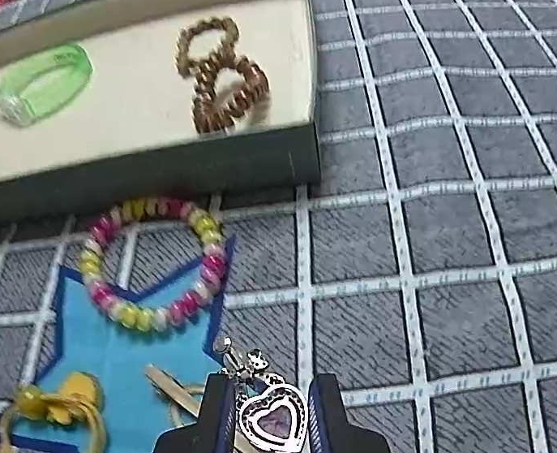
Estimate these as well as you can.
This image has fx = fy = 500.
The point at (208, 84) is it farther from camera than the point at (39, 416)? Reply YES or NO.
YES.
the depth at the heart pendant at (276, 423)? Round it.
13 cm.
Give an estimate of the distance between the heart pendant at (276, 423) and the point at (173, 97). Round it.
21 cm.
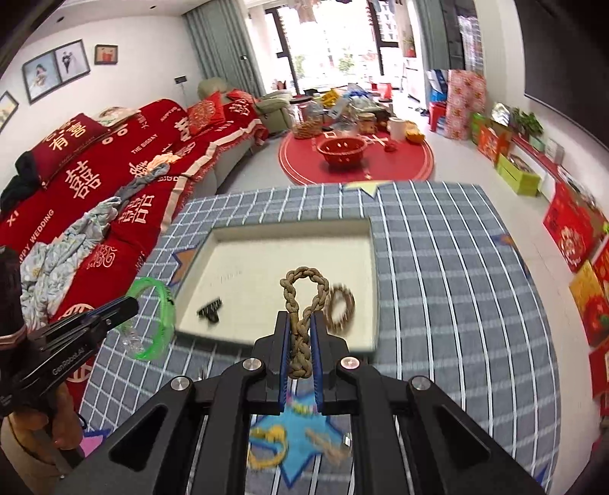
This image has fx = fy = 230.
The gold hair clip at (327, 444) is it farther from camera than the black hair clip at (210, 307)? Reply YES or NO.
NO.
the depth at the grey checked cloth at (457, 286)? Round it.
27 cm.
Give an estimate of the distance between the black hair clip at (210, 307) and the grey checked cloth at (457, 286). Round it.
35 cm.
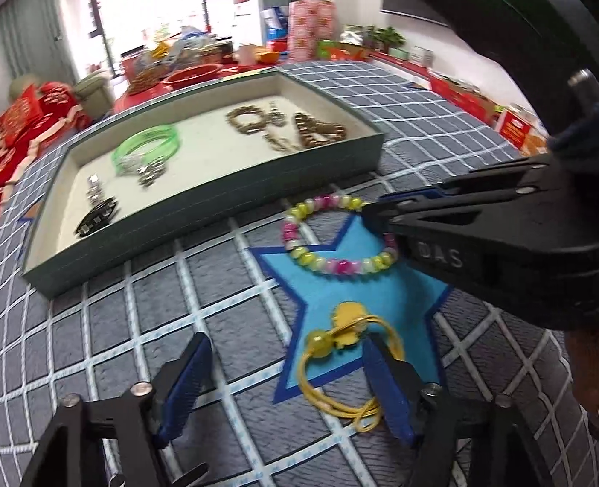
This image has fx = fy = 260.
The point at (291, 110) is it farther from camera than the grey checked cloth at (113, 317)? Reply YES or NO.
YES.
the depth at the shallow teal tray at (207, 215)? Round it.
16 cm.
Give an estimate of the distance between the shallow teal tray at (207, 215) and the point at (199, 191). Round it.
2 cm.
